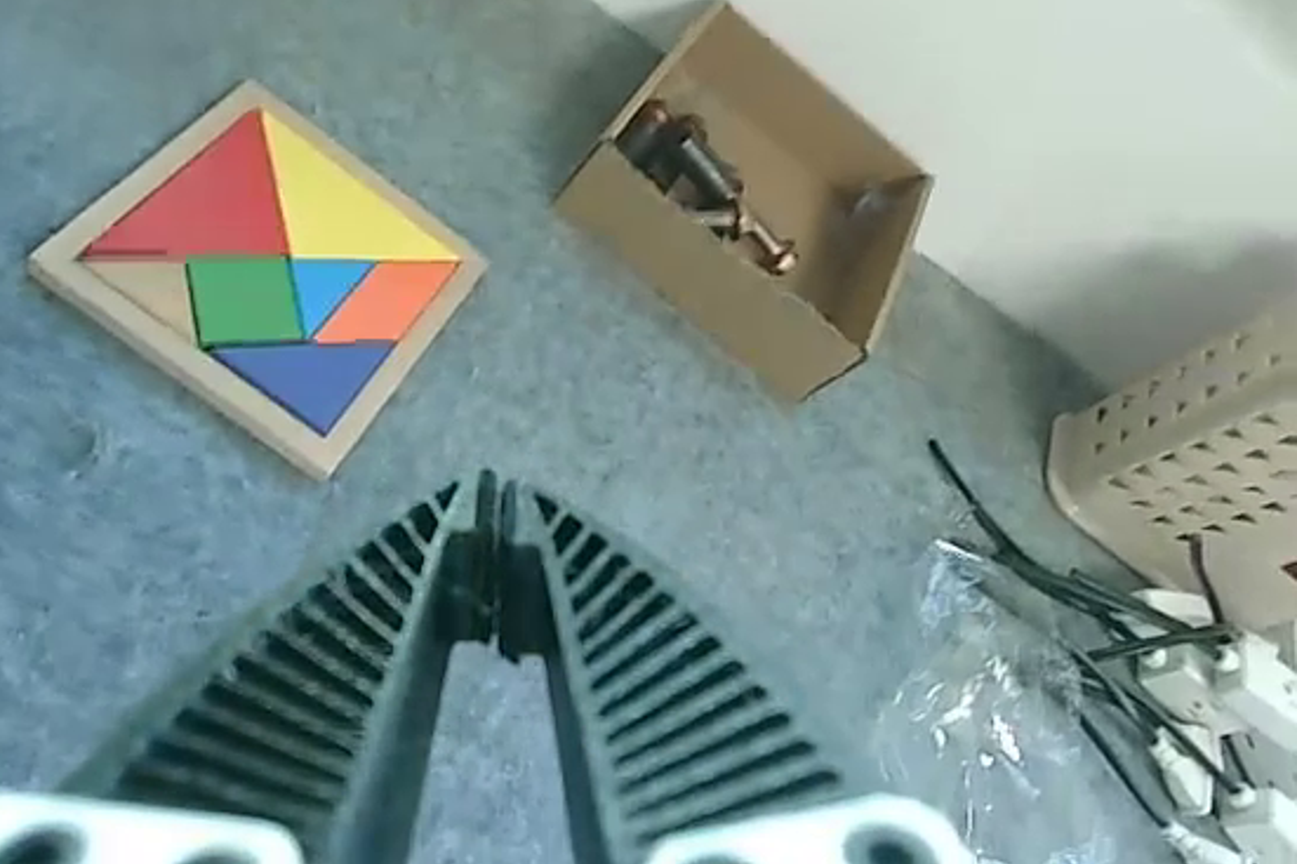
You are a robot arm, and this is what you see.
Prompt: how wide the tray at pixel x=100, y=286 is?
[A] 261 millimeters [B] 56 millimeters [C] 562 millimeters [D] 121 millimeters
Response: D

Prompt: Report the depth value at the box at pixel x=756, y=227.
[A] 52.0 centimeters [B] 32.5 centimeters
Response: A

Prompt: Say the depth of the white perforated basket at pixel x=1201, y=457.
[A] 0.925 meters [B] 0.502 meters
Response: B

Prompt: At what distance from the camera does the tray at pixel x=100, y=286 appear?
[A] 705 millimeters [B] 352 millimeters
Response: B

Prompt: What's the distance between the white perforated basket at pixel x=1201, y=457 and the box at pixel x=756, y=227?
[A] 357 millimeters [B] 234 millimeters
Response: B

